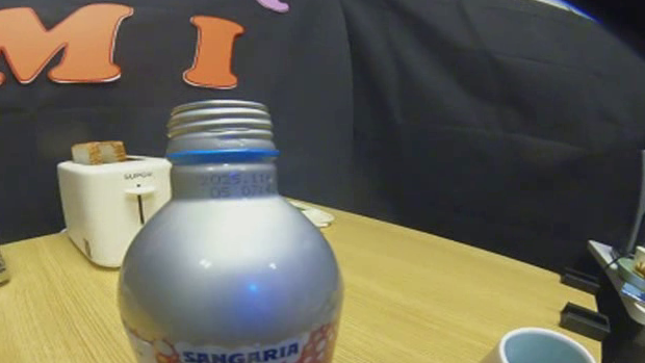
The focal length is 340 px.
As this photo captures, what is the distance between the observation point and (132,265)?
0.069m

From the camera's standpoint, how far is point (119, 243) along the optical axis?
326mm

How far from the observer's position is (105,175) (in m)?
0.312

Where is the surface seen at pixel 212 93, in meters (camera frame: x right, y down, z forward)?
(-0.212, -0.221, 0.655)

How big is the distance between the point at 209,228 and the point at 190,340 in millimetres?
30

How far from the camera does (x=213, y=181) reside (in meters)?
0.077

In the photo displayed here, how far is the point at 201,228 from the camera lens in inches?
2.83

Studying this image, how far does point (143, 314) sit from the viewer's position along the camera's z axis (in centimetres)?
6.3

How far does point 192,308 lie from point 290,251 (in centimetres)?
2.7

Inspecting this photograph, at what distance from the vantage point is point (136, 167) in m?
0.337

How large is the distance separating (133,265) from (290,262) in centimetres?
3.8

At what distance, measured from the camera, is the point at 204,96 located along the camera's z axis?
0.642m

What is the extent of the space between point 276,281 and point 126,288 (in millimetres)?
38

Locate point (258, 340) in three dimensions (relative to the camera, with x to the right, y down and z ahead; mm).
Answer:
(-13, 40, 65)

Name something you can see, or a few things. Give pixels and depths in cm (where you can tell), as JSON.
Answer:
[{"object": "silver bottle", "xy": [229, 290], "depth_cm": 6.5}, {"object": "white toaster", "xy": [111, 204]}]
